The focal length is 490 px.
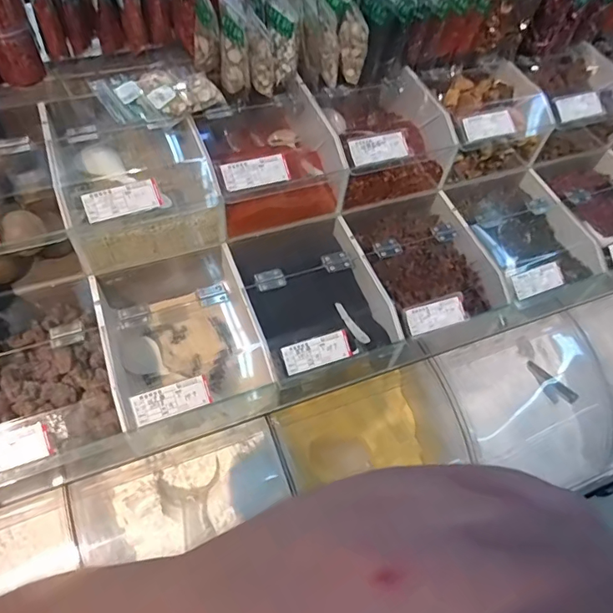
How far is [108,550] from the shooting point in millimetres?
740

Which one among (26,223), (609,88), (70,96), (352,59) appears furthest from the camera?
(609,88)

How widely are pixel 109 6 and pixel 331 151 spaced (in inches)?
15.42

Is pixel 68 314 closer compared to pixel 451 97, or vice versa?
pixel 68 314

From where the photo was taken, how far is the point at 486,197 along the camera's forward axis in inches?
36.21

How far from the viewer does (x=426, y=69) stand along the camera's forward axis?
0.86 metres

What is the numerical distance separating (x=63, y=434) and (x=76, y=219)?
272 mm

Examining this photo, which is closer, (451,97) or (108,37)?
(108,37)

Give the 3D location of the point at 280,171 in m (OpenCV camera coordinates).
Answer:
(-0.038, -0.193, 0.696)

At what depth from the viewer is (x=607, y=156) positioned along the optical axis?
96.0 cm

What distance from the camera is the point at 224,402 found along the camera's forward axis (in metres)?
0.73

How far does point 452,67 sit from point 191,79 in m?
0.49

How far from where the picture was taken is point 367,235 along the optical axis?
810mm

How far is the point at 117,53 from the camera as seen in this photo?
777mm

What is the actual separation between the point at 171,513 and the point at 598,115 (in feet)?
3.29

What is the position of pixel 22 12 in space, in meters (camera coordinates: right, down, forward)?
(-0.398, -0.410, 0.679)

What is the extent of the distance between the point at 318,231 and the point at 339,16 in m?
0.34

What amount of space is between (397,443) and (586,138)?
2.322 ft

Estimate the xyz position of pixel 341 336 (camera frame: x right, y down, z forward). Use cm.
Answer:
(5.1, 4.2, 69.2)

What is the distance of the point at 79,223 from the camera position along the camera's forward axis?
63.3 centimetres

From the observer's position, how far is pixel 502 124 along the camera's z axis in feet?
2.65

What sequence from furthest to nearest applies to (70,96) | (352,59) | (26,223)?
(352,59)
(70,96)
(26,223)

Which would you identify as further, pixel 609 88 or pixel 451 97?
pixel 609 88
